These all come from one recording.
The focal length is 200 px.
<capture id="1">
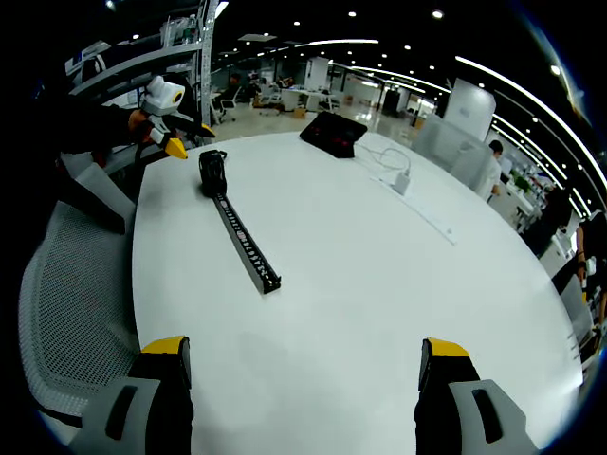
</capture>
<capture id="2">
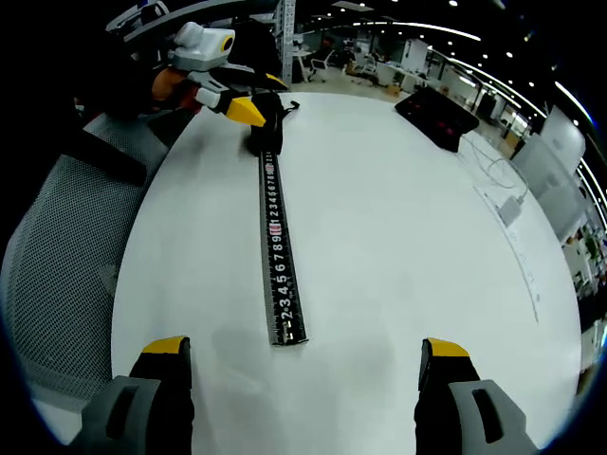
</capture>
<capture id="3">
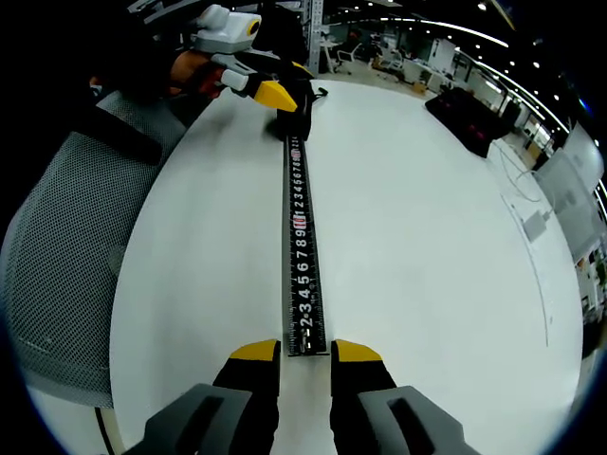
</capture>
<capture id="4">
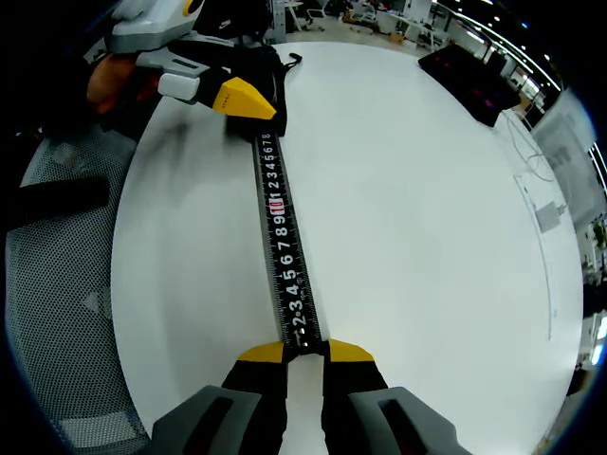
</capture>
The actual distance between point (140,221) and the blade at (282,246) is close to 15.5 cm.
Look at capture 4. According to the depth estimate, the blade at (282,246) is 12.5 cm from the camera.
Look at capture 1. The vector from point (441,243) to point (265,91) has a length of 503.8 cm.
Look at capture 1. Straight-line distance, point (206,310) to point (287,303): 10.2 cm.
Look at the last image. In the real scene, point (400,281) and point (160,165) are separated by 26.6 cm, point to point.
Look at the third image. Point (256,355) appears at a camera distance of 7.8 cm.
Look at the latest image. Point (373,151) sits 17.3 cm from the camera.
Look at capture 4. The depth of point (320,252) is 14.3 cm.
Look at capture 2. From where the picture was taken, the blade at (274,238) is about 18.0 cm away.
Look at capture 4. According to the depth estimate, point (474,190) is 16.7 cm from the camera.
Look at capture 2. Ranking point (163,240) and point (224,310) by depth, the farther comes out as point (163,240).
